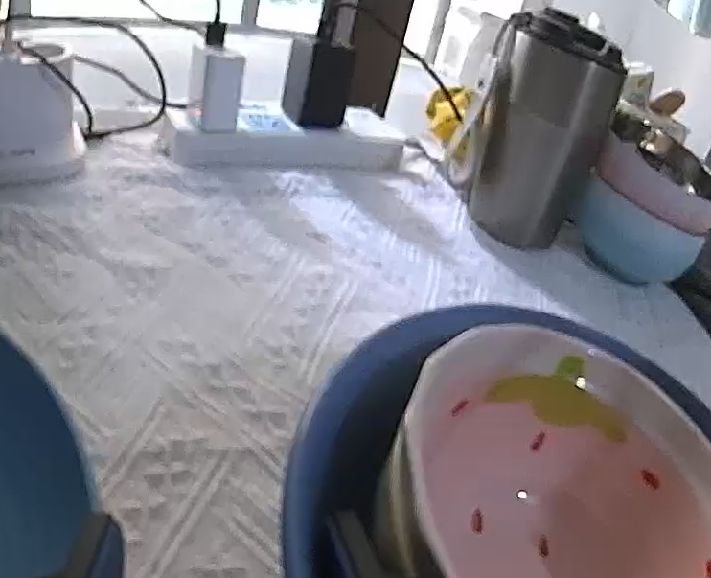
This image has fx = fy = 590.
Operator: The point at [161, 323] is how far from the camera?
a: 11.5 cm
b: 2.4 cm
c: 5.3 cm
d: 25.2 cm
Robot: d
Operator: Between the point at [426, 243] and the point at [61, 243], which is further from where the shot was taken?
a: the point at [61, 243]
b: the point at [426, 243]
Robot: b
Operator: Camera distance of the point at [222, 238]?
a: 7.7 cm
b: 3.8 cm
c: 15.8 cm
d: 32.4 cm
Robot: d
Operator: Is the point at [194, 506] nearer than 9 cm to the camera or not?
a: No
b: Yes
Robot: a
